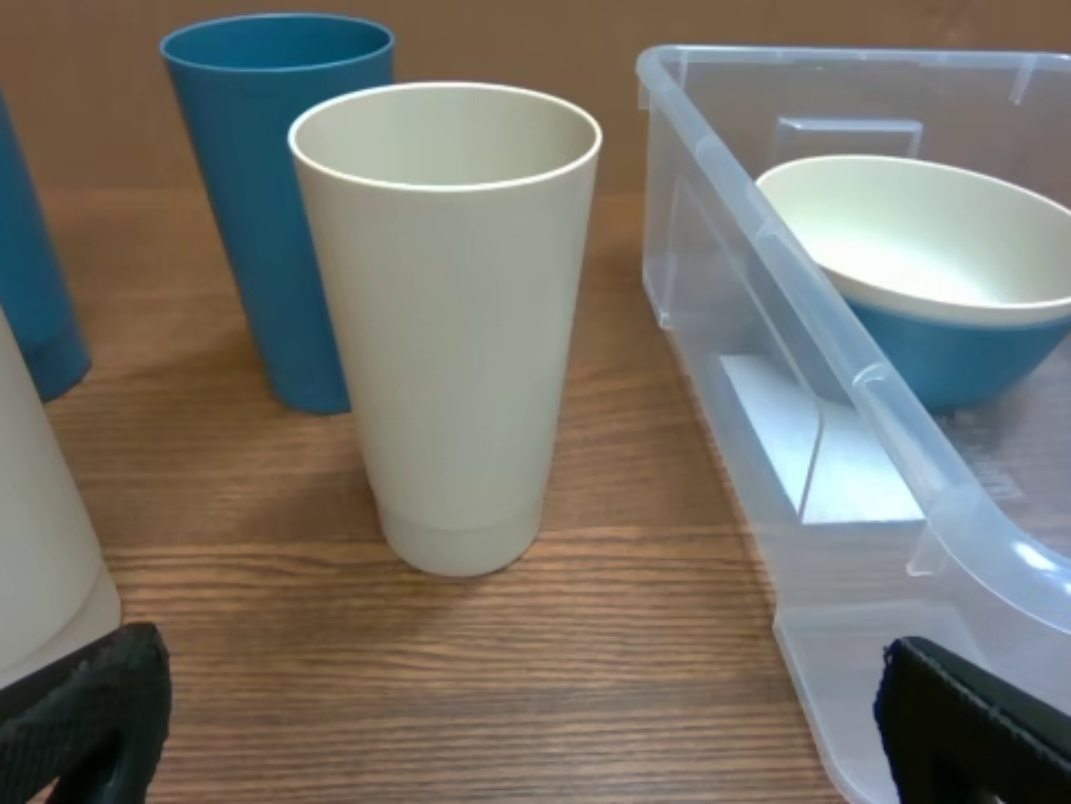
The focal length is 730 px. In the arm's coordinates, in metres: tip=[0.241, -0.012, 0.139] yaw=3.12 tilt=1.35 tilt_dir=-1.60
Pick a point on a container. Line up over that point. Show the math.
Container: at (1009, 528)
Going straight down, the gripper lands: below the image
Gap right in the image ≈ 0.098 m
Gap up in the image ≈ 0.044 m
Image right, in the arm's axes = (cos(yaw), sin(yaw)) = (cos(3.12), sin(3.12)) = (-1.000, 0.022)
Image up, in the arm's axes = (-sin(yaw), cos(yaw)) = (-0.022, -1.000)
Move = gap right * image right + gap up * image up = 0.098 * (-1.000, 0.022) + 0.044 * (-0.022, -1.000) = (-0.099, -0.042) m
Goal = tip + move = (0.241, -0.012) + (-0.099, -0.042) = (0.142, -0.054) m
Distance to move = sqrt((-0.099)^2 + (-0.042)^2) = 0.108 m
Already lined up (within 0.02 m)? 0.108 >= 0.02, so no
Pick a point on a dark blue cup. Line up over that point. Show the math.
Dark blue cup: at (266, 90)
Going straight down, the gripper lands: below the image
Gap right in the image ≈ -0.095 m
Gap up in the image ≈ 0.216 m
Image right, in the arm's axes = (cos(yaw), sin(yaw)) = (cos(3.12), sin(3.12)) = (-1.000, 0.022)
Image up, in the arm's axes = (-sin(yaw), cos(yaw)) = (-0.022, -1.000)
Move = gap right * image right + gap up * image up = -0.095 * (-1.000, 0.022) + 0.216 * (-0.022, -1.000) = (0.090, -0.218) m
Goal = tip + move = (0.241, -0.012) + (0.090, -0.218) = (0.331, -0.230) m
Distance to move = sqrt(0.090^2 + (-0.218)^2) = 0.236 m
Already lined up (within 0.02 m)? 0.236 >= 0.02, so no
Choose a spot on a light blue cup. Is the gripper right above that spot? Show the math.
Light blue cup: at (969, 269)
Going straight down, the gripper lands: below the image
Gap right in the image ≈ 0.250 m
Gap up in the image ≈ 0.313 m
Image right, in the arm's axes = (cos(yaw), sin(yaw)) = (cos(3.12), sin(3.12)) = (-1.000, 0.022)
Image up, in the arm's axes = (-sin(yaw), cos(yaw)) = (-0.022, -1.000)
Move = gap right * image right + gap up * image up = 0.250 * (-1.000, 0.022) + 0.313 * (-0.022, -1.000) = (-0.257, -0.307) m
Goal = tip + move = (0.241, -0.012) + (-0.257, -0.307) = (-0.016, -0.319) m
Distance to move = sqrt((-0.257)^2 + (-0.307)^2) = 0.400 m
Lined up (within 0.02 m)? 0.400 >= 0.02, so no
